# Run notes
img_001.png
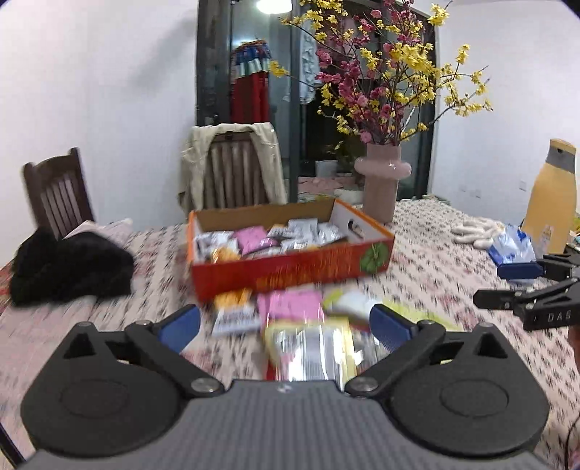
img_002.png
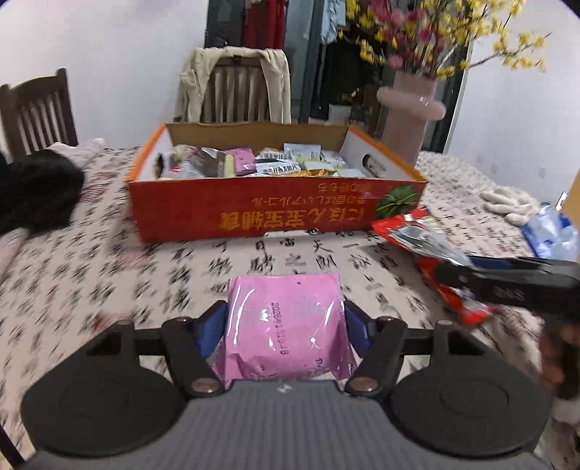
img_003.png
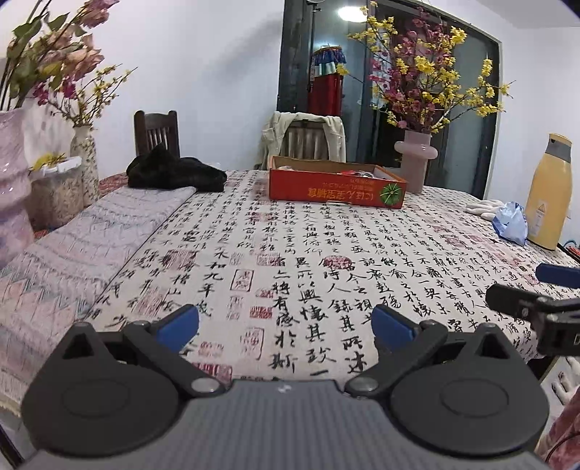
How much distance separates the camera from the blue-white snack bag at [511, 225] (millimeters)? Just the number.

469

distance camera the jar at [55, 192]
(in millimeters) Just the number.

358

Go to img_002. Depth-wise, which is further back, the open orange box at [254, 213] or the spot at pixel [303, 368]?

open orange box at [254, 213]

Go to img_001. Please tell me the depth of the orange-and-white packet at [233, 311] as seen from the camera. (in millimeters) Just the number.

319

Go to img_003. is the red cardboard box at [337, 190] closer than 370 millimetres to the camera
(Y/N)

N.

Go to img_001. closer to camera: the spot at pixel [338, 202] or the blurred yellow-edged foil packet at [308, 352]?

blurred yellow-edged foil packet at [308, 352]

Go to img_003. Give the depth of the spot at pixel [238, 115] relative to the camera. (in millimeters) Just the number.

1875

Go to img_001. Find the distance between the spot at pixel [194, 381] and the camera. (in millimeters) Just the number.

60

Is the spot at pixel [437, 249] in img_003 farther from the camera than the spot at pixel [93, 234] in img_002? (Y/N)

Y.

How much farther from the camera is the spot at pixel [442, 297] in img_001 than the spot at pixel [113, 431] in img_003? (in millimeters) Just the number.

339

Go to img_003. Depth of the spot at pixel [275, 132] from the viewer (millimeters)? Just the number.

1488

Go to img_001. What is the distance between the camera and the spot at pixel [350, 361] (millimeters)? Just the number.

240

